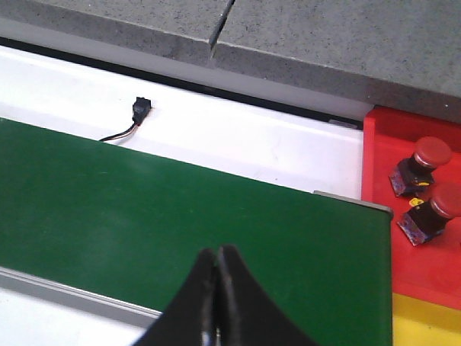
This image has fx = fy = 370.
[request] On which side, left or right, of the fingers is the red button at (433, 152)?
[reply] Right.
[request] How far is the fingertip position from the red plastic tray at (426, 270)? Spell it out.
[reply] Thirty-six centimetres.
